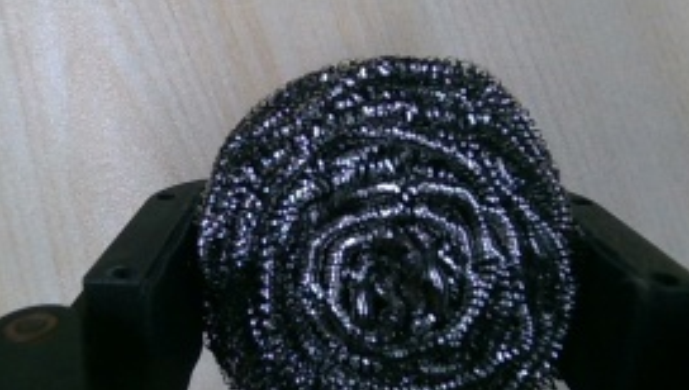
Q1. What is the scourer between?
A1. The scourer is between the two black jaws of the gripper.

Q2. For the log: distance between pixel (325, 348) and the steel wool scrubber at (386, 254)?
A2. 15 mm.

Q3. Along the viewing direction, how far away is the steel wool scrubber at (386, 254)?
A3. 71 mm.

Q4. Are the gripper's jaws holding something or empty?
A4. The jaws appear to be holding something.

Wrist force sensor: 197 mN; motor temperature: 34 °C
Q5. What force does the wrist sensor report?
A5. 197 mN

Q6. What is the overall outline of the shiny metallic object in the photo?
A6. Roughly round

